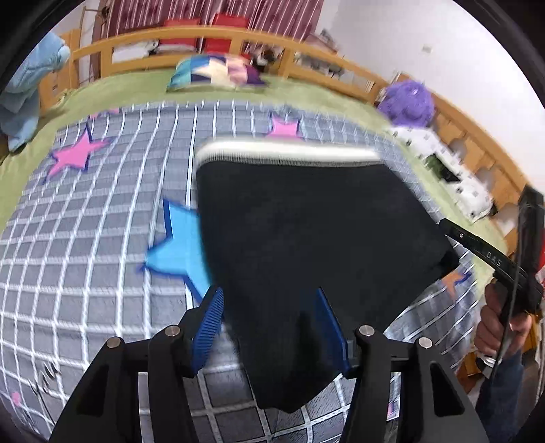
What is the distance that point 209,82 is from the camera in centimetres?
54.8

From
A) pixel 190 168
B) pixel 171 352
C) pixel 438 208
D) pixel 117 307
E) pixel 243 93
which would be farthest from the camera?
pixel 243 93

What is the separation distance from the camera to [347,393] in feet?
0.525

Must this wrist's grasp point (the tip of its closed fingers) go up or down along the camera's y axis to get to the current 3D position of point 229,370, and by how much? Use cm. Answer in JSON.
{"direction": "down", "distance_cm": 8.1}

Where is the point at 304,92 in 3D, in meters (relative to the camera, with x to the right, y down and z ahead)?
(0.158, -0.663, 0.793)

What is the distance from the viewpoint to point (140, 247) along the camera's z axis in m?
0.201

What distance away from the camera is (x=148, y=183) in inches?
10.27

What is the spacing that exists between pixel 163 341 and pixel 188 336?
11 mm

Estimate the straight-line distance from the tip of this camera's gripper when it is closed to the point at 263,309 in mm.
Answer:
19

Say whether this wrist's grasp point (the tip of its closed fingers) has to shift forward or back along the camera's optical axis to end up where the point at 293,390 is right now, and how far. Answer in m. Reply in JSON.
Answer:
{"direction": "back", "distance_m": 0.025}

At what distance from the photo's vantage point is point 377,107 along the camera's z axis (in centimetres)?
110.0

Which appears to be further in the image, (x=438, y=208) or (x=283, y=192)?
(x=438, y=208)

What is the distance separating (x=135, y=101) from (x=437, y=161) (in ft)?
3.955

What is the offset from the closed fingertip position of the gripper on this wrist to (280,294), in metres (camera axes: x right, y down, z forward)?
(0.008, 0.007, 0.019)

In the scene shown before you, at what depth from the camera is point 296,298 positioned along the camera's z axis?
147 millimetres

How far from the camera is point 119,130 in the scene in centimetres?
32.4

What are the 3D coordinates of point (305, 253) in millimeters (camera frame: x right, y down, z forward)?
(31, 14, 178)

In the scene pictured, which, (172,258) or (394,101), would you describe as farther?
(394,101)

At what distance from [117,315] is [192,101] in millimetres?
587

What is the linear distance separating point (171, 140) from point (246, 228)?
0.280 m

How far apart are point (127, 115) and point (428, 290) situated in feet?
2.283

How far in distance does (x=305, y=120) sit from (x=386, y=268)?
44.6 centimetres

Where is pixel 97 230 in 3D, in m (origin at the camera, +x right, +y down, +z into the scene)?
(-0.211, -0.007, 0.193)

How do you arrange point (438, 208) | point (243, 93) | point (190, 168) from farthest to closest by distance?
point (243, 93)
point (438, 208)
point (190, 168)

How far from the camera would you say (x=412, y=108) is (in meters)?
0.851

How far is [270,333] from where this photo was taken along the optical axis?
12.9 cm
